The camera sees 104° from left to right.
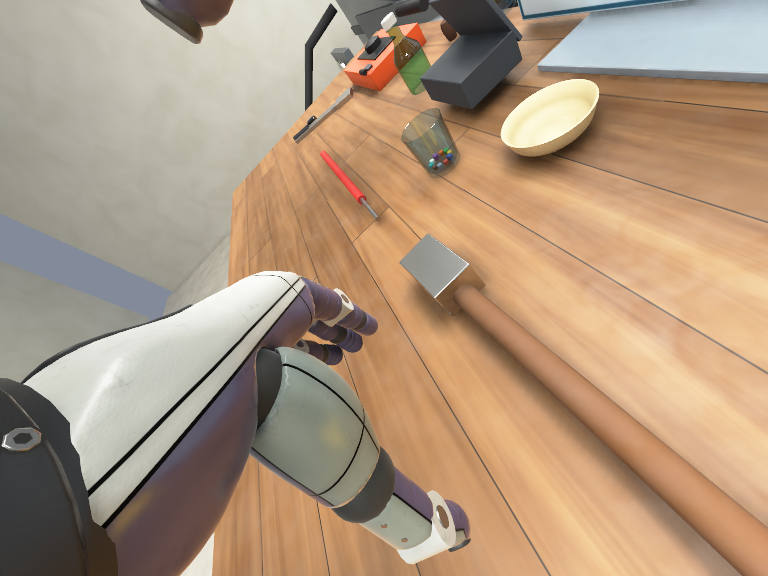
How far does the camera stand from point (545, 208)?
0.367 metres

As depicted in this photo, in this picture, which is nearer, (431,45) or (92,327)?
(431,45)

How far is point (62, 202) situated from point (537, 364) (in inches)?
193.01

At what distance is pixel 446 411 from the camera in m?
0.318

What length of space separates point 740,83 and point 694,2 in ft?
0.526

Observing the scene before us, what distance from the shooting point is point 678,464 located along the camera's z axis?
0.184m

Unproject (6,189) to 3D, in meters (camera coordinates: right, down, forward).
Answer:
(-3.890, -1.015, 3.122)

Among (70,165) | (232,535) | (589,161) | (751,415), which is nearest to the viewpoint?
(751,415)

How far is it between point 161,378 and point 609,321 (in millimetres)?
323

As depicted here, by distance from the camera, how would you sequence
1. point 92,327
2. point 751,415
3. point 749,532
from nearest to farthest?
point 749,532
point 751,415
point 92,327

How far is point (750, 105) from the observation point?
0.286 metres

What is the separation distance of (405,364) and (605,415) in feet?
0.688

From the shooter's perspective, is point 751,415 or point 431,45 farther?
point 431,45

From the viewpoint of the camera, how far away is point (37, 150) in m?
3.039

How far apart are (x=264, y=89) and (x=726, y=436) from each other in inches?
167.52

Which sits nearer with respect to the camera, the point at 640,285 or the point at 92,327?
the point at 640,285

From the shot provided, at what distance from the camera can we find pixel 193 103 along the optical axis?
325.4 cm

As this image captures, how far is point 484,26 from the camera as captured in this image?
0.505m

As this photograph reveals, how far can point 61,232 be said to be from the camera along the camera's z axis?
11.457 feet

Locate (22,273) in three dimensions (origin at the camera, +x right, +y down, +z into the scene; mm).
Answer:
(-4306, -173, 3609)

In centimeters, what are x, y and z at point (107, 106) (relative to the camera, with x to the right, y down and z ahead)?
(-277.0, -181.9, 303.6)

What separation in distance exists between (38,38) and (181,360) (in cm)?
451.0

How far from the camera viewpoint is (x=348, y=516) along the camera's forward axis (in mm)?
88
